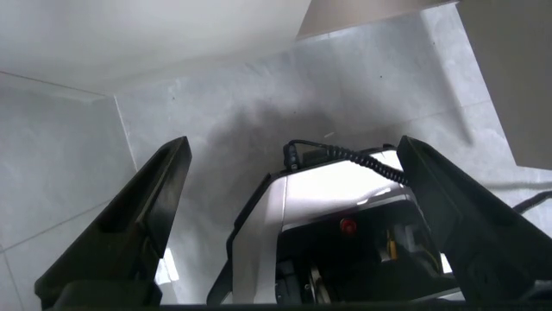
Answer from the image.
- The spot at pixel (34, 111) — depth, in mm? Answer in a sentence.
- The distance from the camera to the spot at pixel (34, 111) is 413 mm.
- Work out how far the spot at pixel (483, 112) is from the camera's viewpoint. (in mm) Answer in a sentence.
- The spot at pixel (483, 112) sits 759 mm from the camera.
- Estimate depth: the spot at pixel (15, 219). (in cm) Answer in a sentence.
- In this image, the depth of the spot at pixel (15, 219) is roughly 35.1 cm.
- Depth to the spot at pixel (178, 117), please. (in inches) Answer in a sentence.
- The spot at pixel (178, 117) lies at roughly 27.2 in from the camera.
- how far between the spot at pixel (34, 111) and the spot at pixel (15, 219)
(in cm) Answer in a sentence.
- The spot at pixel (15, 219) lies at a distance from the spot at pixel (34, 111) of about 16.2 cm.
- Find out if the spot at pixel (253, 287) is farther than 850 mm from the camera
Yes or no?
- no
